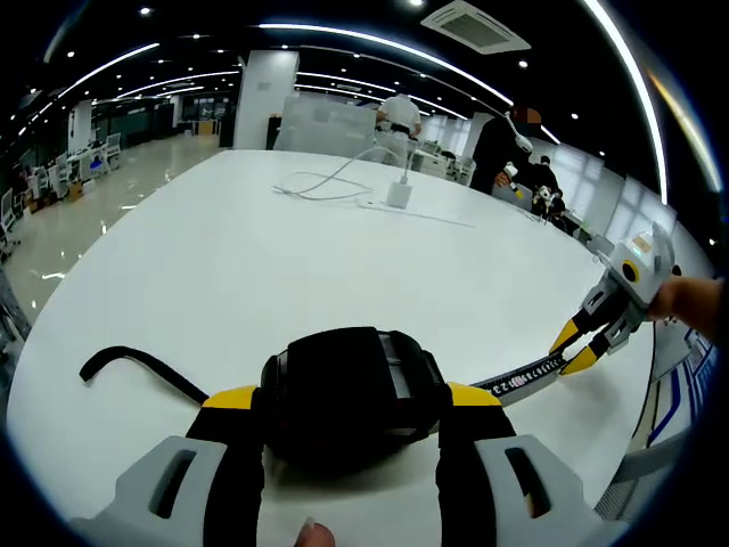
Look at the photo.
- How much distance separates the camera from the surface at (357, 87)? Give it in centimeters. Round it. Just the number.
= 480
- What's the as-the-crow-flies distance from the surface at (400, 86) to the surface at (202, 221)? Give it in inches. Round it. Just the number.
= 258
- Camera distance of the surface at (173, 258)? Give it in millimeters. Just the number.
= 218
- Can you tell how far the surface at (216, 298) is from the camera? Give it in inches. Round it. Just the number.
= 8
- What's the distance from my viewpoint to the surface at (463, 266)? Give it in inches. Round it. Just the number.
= 14
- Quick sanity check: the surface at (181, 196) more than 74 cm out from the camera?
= no
